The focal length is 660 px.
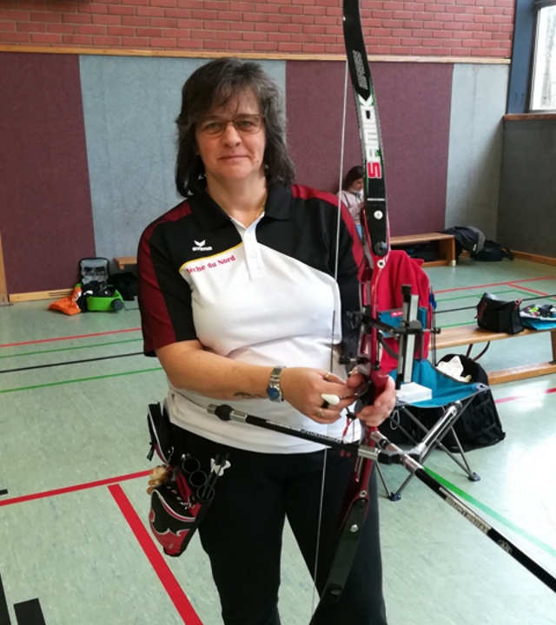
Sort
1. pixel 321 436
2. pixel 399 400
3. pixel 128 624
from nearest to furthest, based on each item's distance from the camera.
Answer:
pixel 321 436 < pixel 128 624 < pixel 399 400

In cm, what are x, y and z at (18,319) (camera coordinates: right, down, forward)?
(-193, 6, 489)

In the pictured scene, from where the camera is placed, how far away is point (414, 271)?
2438 millimetres

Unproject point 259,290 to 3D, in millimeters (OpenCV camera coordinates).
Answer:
(-31, -36, 1080)

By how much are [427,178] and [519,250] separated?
1.27 meters

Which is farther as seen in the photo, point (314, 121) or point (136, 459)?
point (314, 121)

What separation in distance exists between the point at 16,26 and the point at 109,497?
13.4 ft

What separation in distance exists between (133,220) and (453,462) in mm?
3940

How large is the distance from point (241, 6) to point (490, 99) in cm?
286

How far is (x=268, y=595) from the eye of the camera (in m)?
1.21

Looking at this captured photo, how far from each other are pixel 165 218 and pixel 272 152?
0.22m

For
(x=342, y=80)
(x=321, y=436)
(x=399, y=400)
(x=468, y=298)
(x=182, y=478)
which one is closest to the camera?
(x=321, y=436)

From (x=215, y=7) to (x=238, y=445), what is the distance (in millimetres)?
5286

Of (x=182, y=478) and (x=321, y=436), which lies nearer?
(x=321, y=436)

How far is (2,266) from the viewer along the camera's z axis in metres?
5.34

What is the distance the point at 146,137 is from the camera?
5.61 metres

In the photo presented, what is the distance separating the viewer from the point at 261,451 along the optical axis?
111cm

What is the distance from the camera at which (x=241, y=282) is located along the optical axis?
3.56 feet

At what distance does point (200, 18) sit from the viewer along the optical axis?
5539mm

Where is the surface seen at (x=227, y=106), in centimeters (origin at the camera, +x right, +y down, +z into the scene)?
(-8, -34, 107)

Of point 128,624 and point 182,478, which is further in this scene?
point 128,624

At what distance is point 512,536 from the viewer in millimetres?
2104

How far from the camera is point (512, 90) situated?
6953mm
